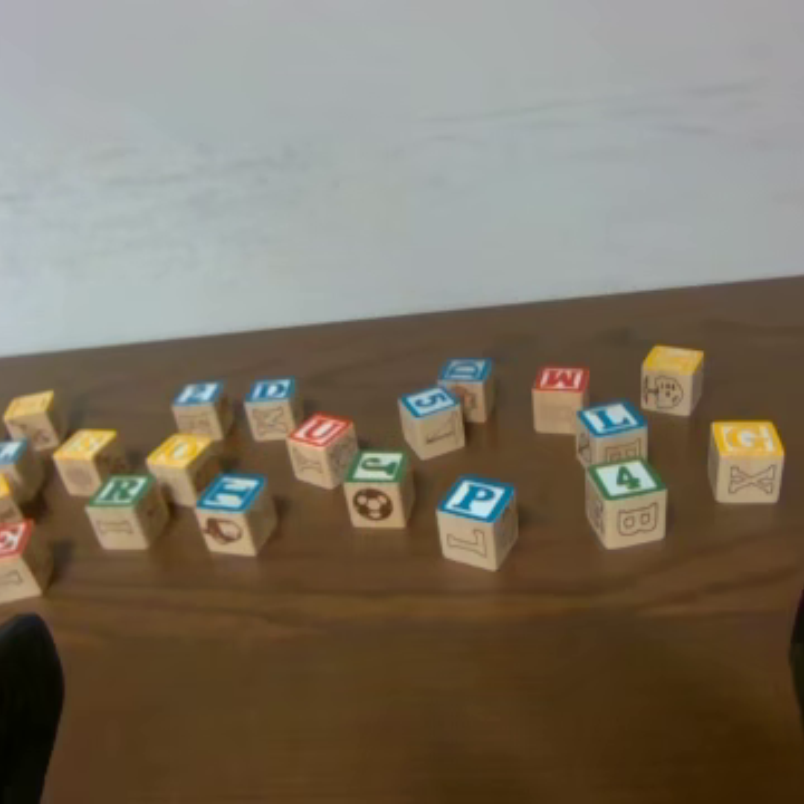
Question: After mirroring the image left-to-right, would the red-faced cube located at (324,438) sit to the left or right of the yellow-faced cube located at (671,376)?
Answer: right

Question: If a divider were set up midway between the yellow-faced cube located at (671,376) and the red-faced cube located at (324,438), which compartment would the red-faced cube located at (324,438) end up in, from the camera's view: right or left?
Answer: left

